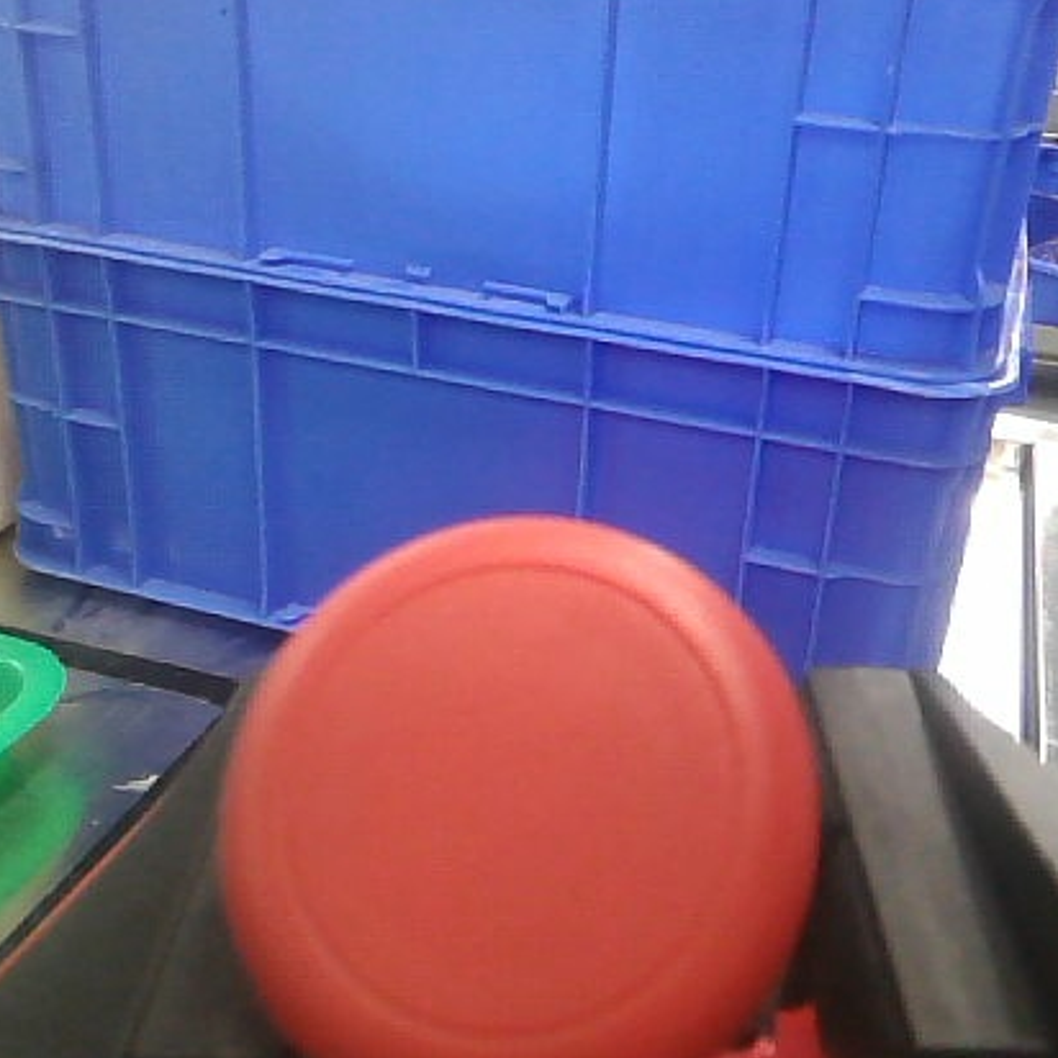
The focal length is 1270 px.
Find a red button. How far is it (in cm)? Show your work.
Location: (520, 838)
Edges: (227, 798), (815, 798)
Apparent size = 815 - 227 = 588 px
True size: about 3.8 cm
Depth = focal length * true size / apparent size = 1270 * 3.8 / 588 = 8.2 cm
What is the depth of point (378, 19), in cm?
43.7
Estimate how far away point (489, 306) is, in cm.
45.8
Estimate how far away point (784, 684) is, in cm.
8.9
